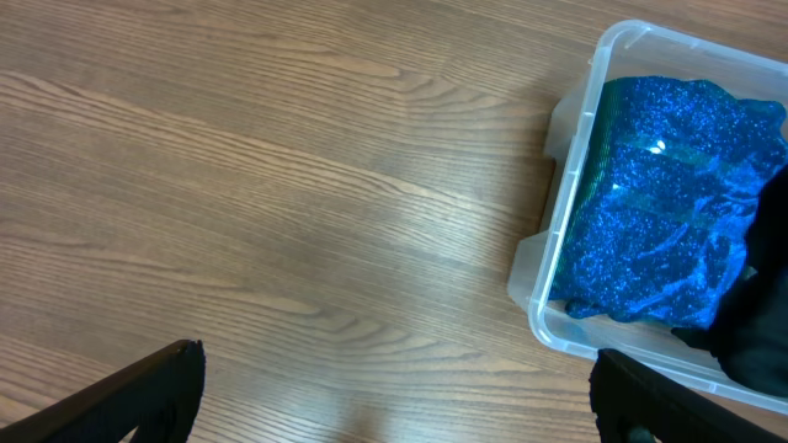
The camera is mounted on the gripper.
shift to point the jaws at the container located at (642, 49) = Right by 20.9 cm, up by 5.6 cm
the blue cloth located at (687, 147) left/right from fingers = Right by 23.7 cm
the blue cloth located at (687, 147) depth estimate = 32.3 cm
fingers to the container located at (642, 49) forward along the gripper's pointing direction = 29.8 cm
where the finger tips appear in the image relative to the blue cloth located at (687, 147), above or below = Below
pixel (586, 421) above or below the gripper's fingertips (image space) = Below
